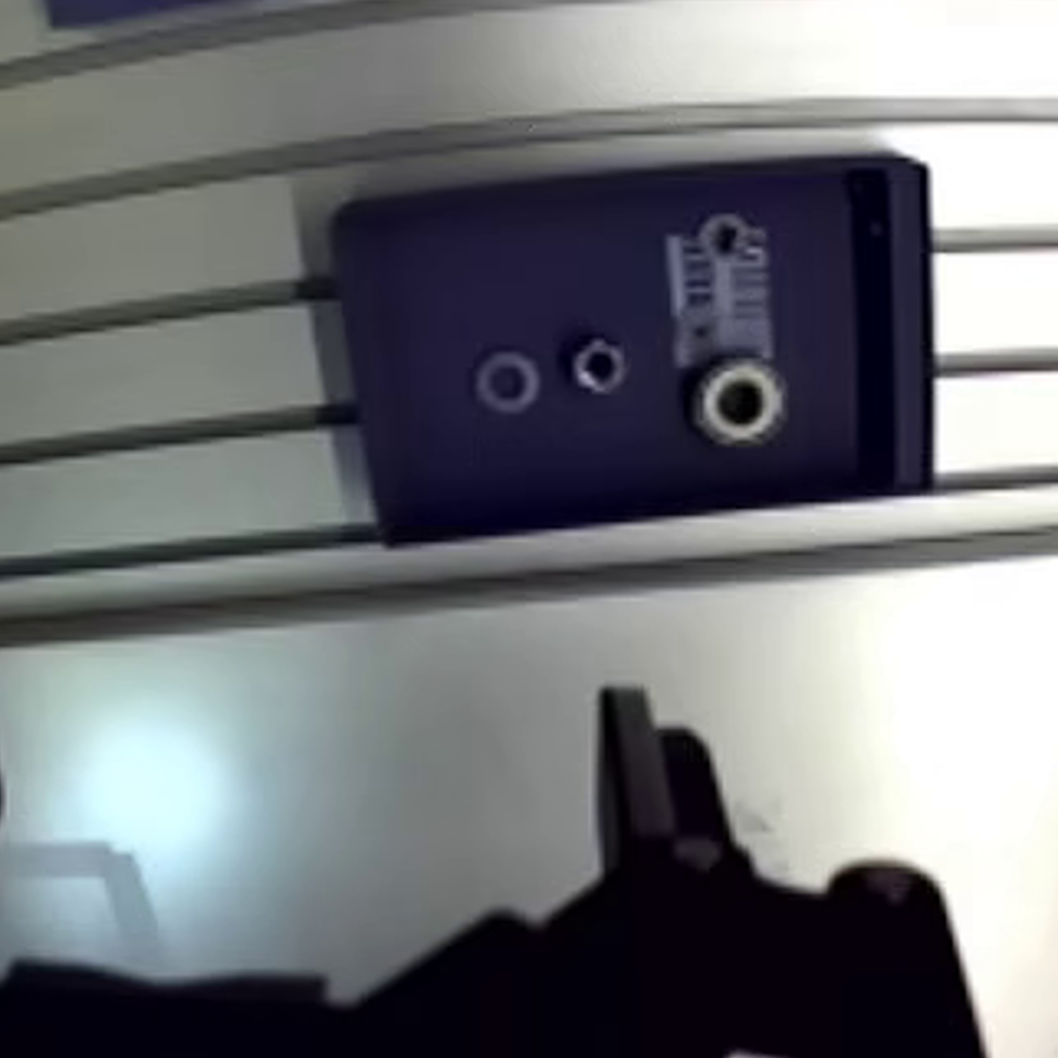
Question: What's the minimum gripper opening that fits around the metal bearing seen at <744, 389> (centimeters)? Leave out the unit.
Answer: 3

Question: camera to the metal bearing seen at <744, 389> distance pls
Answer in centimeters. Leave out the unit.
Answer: 46

